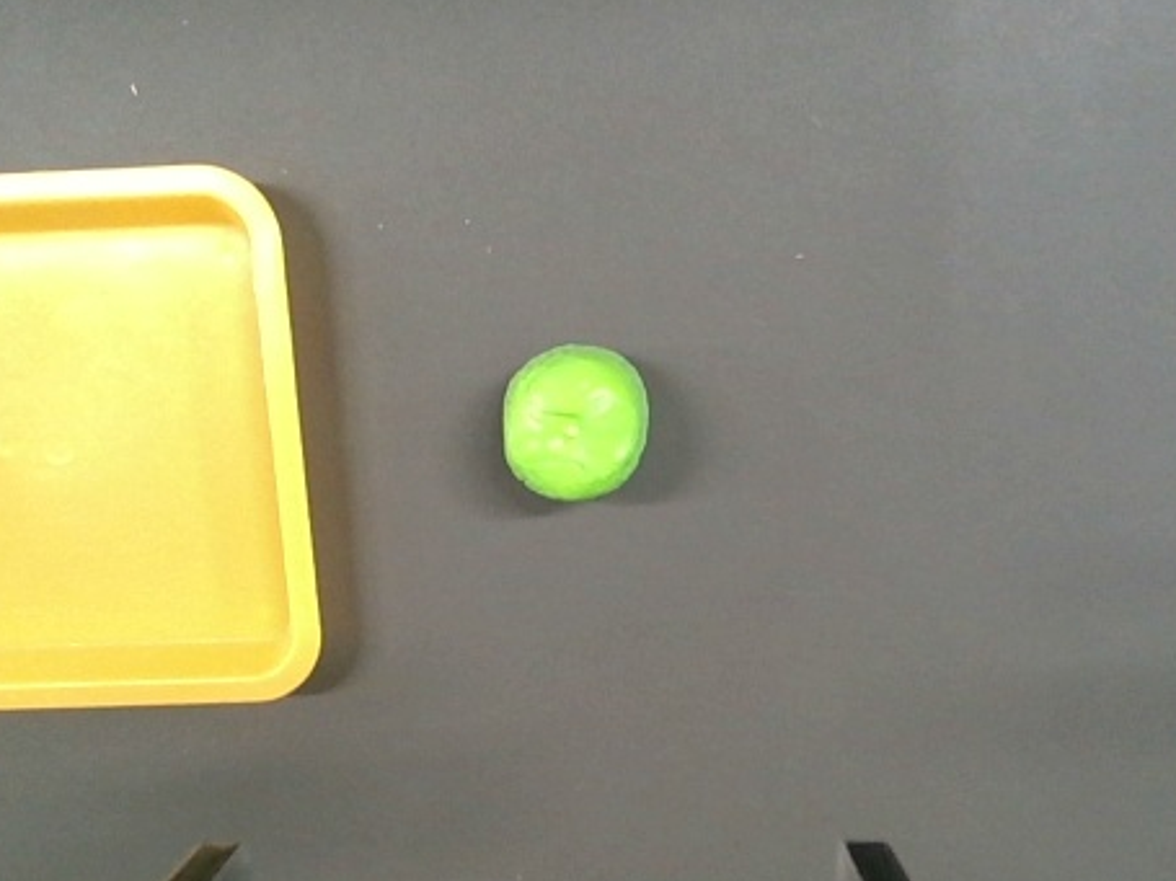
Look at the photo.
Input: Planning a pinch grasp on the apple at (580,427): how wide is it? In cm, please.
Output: 6.6 cm
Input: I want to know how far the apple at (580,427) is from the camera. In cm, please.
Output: 44.6 cm
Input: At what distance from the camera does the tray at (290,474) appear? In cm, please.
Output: 49.2 cm
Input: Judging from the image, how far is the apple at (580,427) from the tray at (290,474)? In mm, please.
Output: 151 mm
